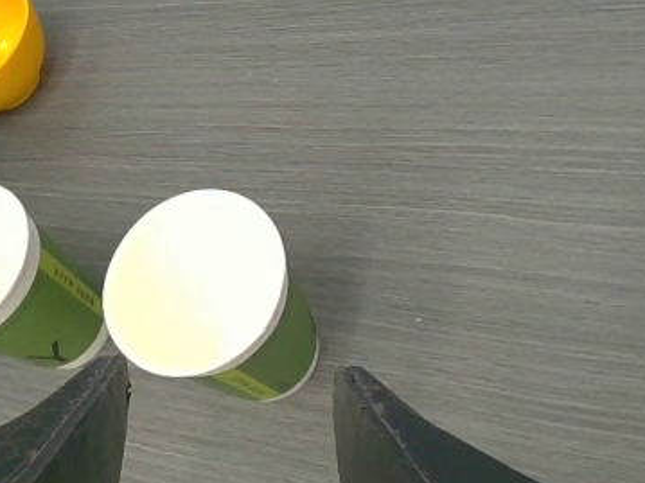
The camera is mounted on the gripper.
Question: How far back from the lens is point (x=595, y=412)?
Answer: 347 millimeters

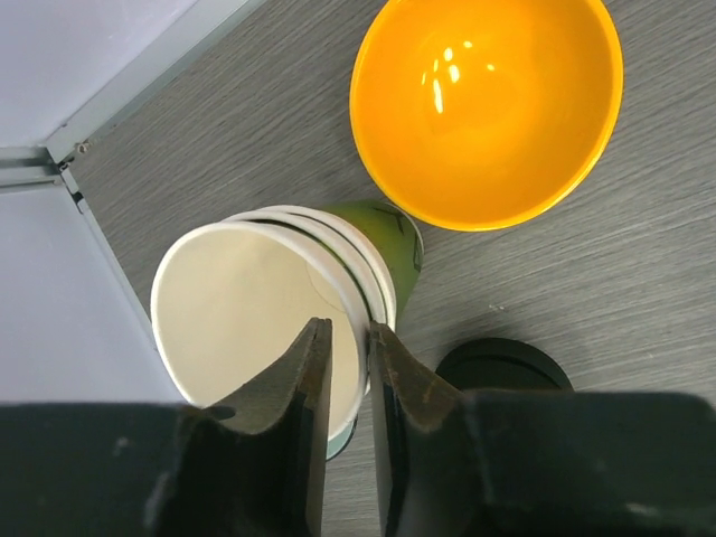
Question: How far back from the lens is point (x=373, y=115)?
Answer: 210 millimeters

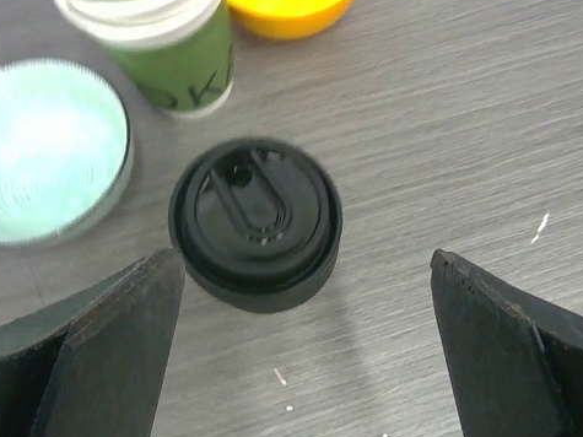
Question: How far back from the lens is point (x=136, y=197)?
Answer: 317 millimeters

